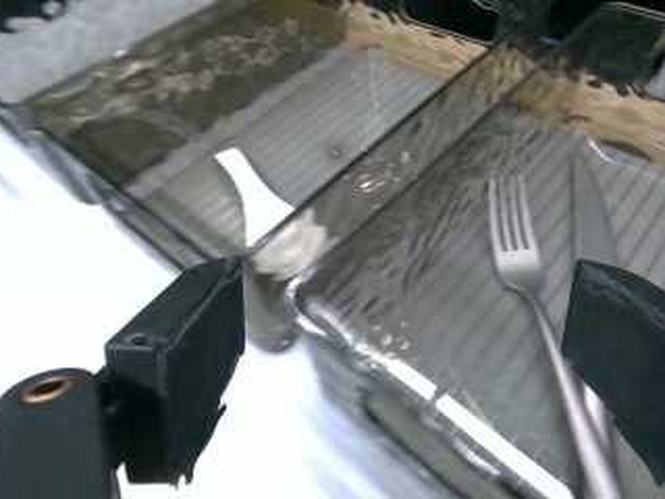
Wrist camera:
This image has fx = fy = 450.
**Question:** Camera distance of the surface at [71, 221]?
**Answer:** Around 294 millimetres.

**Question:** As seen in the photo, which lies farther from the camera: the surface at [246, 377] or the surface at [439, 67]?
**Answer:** I think the surface at [439, 67].

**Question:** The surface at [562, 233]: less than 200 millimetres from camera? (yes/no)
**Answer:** No

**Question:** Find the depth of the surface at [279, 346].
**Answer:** Roughly 217 millimetres.

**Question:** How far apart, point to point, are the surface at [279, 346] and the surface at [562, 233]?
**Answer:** Close to 163 millimetres.

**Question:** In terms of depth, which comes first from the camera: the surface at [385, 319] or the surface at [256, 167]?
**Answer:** The surface at [385, 319] sits closer.

